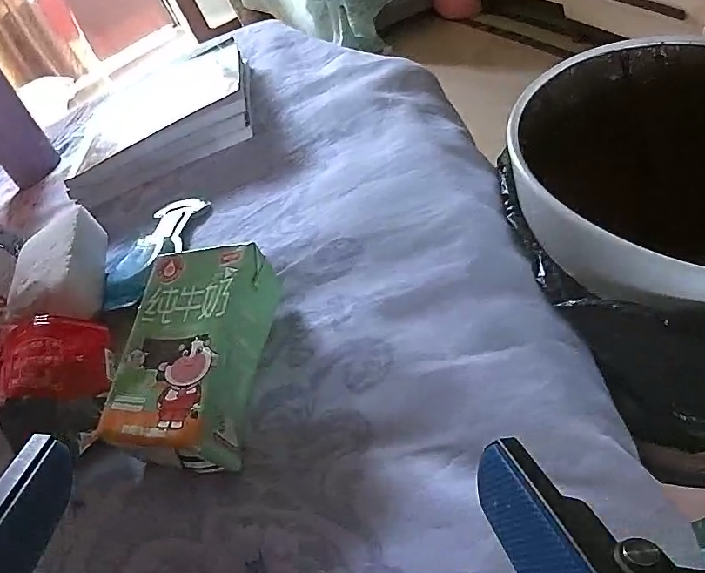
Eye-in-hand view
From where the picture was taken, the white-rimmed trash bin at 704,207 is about 27.9 cm away.
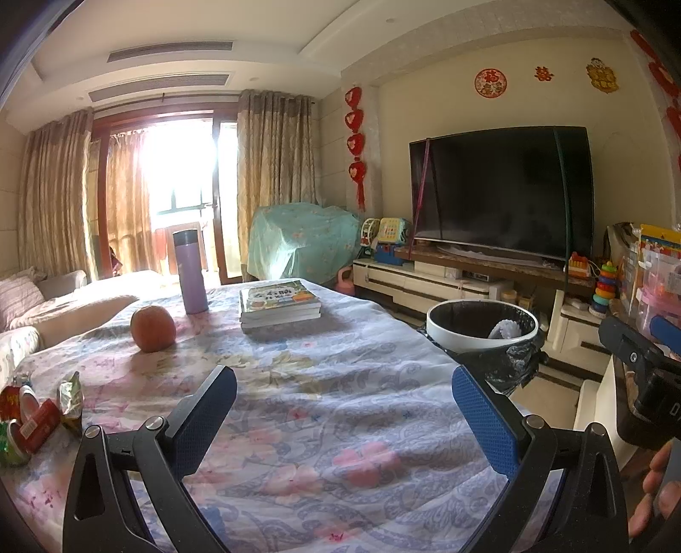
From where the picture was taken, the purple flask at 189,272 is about 52.1 cm away.
